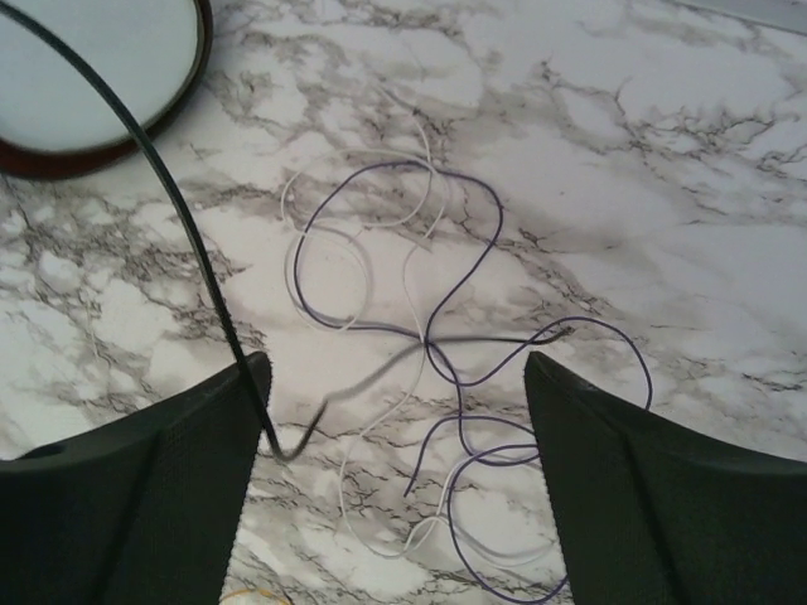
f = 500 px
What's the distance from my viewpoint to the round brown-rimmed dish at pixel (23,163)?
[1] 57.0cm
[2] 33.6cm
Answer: 2
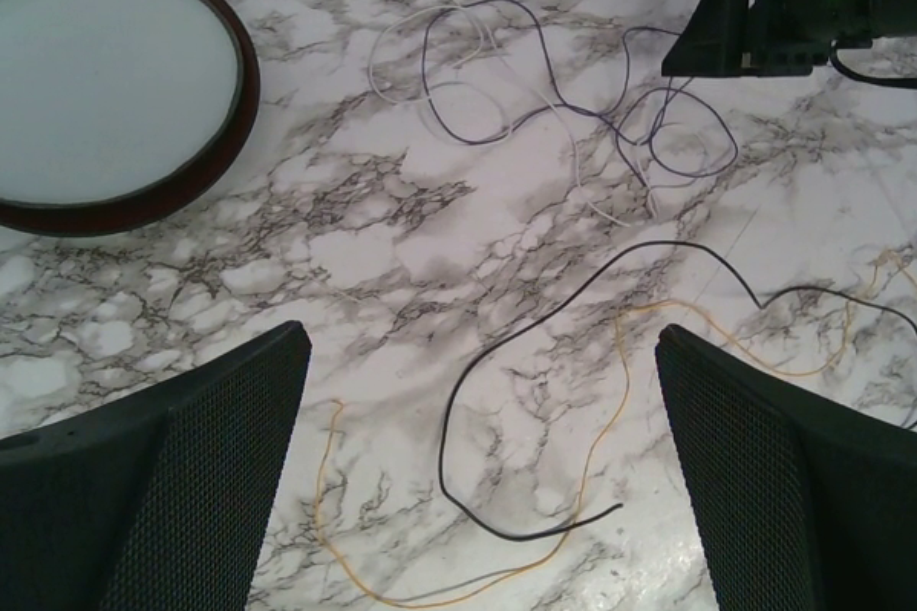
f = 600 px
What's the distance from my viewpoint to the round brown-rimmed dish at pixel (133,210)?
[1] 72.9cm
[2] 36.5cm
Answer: 2
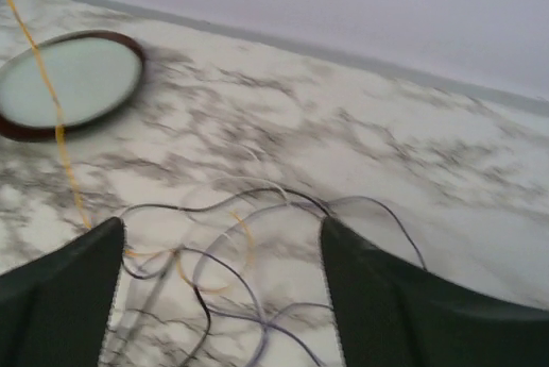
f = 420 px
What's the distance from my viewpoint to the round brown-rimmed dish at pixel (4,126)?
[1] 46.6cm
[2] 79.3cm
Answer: 1
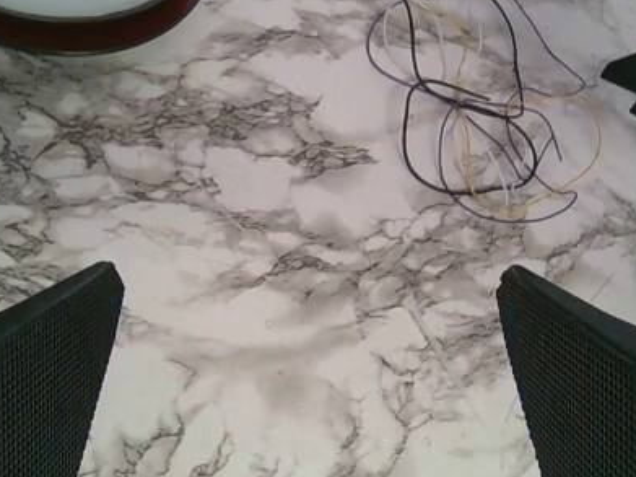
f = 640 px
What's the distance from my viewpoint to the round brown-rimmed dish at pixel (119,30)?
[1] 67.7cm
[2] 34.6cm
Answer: 2
